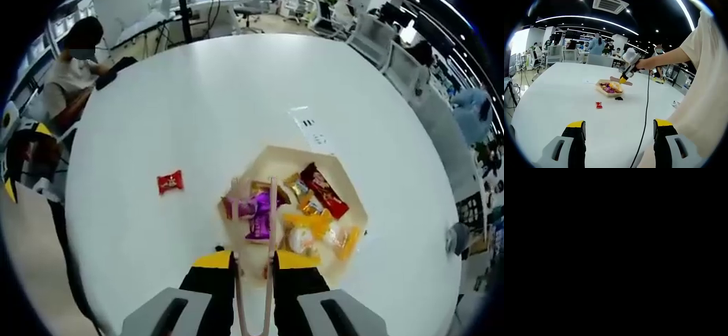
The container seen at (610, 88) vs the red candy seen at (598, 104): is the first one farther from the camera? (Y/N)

Y

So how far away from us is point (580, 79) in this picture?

Somewhere near 53.6 cm.

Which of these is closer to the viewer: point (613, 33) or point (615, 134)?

The nearer one is point (615, 134).

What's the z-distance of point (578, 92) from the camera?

Maybe 39.4 cm.

